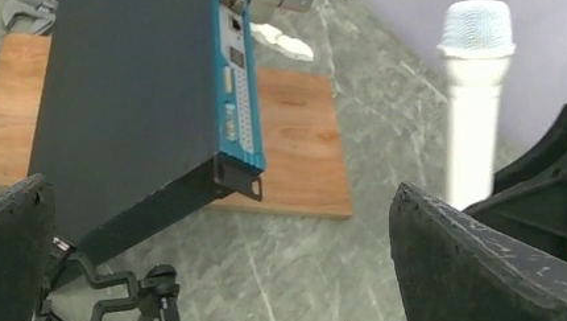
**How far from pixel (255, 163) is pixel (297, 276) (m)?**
Roughly 0.296 metres.

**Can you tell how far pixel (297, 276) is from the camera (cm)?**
Around 65.0 centimetres.

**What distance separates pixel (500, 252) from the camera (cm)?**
About 9.9 centimetres from the camera.

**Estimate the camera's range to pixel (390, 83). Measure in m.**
I'd estimate 0.876 metres.

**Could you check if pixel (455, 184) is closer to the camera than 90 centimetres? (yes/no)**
Yes

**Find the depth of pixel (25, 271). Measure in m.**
The camera is 0.128 metres from pixel (25, 271).

